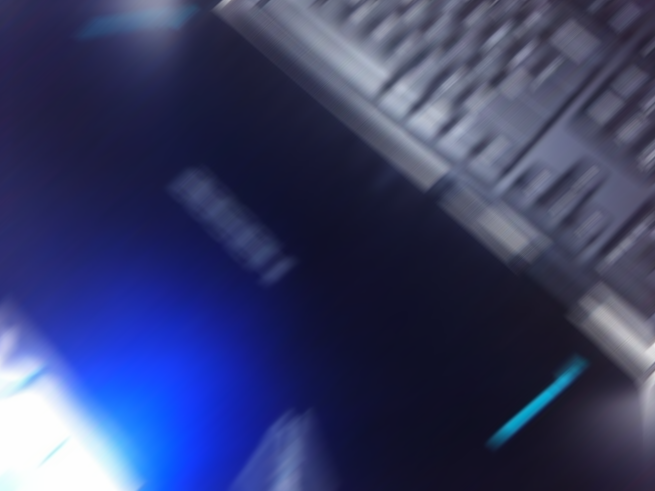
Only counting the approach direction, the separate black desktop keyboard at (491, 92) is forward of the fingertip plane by 236 mm.
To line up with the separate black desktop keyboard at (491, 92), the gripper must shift right.
